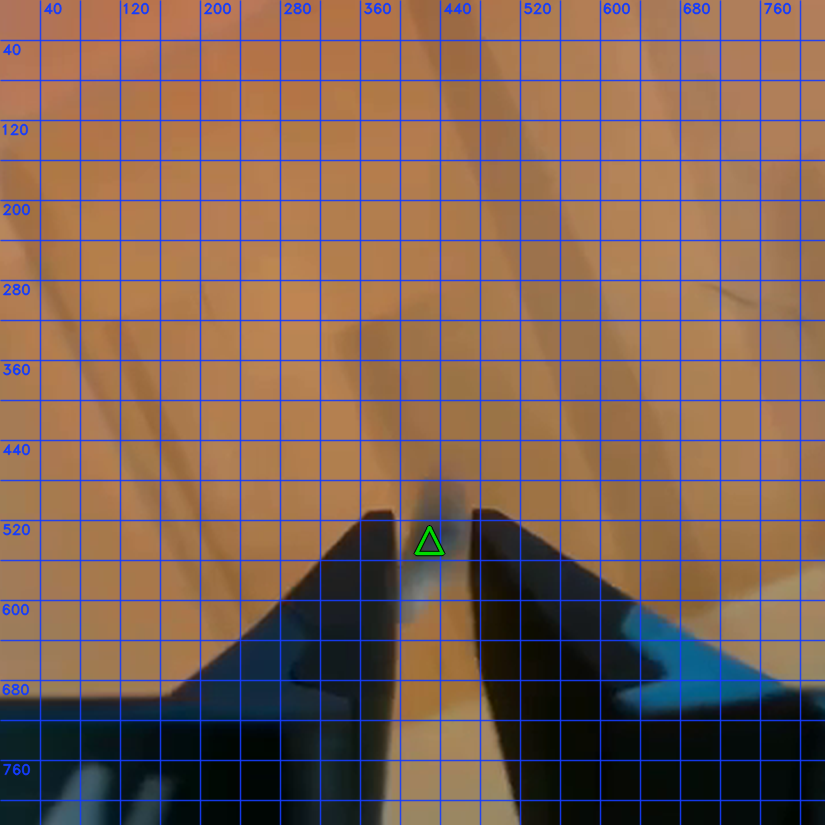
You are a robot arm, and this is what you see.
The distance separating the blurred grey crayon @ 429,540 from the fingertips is 71 millimetres.
